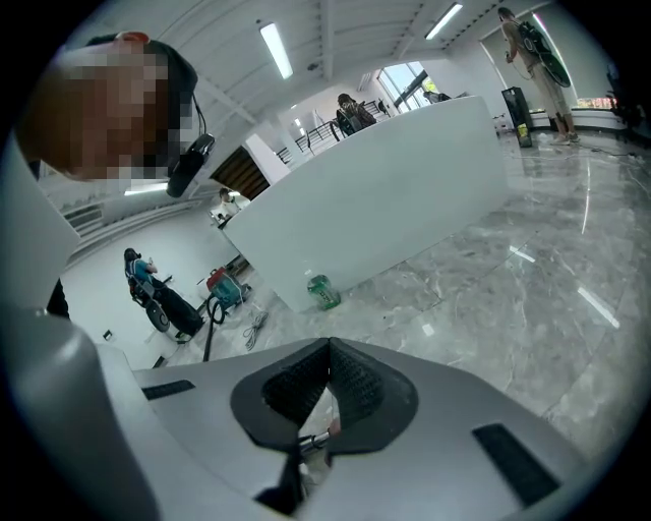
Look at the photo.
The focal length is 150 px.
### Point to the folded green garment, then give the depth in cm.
I can't find the folded green garment in this picture.

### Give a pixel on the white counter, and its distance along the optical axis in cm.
(387, 193), 54 centimeters

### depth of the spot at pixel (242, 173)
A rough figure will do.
~380 centimeters.

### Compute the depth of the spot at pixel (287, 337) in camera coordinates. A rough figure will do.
~69 centimeters.

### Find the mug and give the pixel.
I can't spot any mug.

